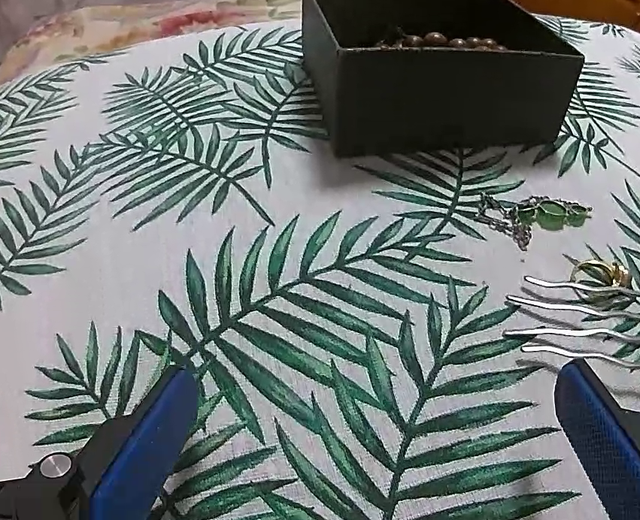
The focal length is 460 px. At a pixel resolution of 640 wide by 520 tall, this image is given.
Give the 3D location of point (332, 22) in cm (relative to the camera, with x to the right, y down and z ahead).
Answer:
(0.4, -15.4, 27.3)

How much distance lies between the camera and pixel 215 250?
0.18 m

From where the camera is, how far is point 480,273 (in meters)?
0.17

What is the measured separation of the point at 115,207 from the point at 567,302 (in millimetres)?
197

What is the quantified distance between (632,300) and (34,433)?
0.23 m

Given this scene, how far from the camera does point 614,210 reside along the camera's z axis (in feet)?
0.64

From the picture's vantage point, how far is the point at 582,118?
0.25 meters

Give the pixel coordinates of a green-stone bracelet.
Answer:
(536, 213)

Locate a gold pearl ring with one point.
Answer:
[600, 273]

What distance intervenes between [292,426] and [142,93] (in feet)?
0.75

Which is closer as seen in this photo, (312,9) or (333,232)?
(333,232)

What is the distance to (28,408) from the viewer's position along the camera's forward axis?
0.13 m

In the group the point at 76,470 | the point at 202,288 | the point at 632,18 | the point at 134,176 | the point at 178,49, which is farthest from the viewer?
the point at 632,18

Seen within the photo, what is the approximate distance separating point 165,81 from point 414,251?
20.6 cm

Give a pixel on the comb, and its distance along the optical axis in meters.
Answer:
[604,330], 0.150 meters

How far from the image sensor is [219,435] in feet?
0.43

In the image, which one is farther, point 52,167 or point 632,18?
point 632,18

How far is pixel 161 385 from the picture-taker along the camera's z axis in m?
0.10

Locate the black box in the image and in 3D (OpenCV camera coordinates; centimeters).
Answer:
[438, 67], at (5.0, -8.4, 18.4)

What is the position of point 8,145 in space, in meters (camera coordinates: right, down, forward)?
(-0.200, -0.068, 0.239)

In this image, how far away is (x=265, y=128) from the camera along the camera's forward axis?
23.5 cm
